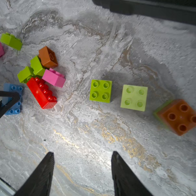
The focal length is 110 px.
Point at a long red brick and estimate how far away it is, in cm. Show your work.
Position in the image: (41, 92)
Opposite edges: (31, 78), (52, 107)
Span in the image = √((52 − 31)² + (107 − 78)²) = 36 px
Real span ≈ 6.8 cm
Depth = focal length × real span / span in the image = 110 × 6.8 / 36 = 20.8 cm
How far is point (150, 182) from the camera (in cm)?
17.5
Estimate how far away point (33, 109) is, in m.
0.250
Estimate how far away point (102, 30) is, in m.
0.212
